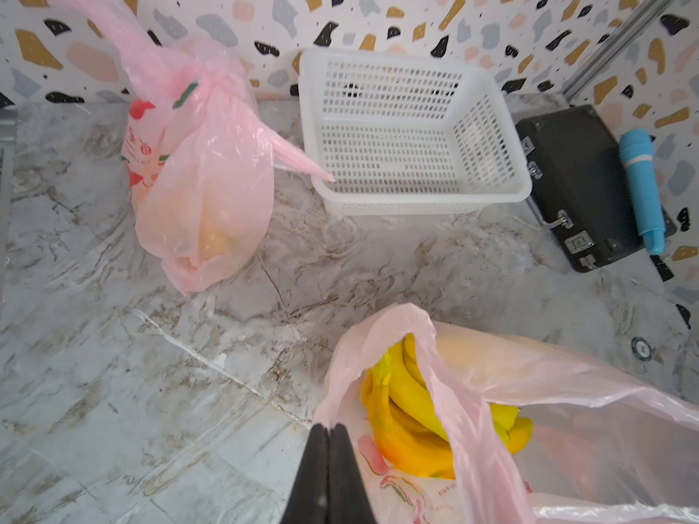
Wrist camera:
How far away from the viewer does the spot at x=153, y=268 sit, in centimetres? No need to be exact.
Approximately 40 centimetres.
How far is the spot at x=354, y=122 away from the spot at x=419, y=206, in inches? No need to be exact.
Approximately 8 inches.
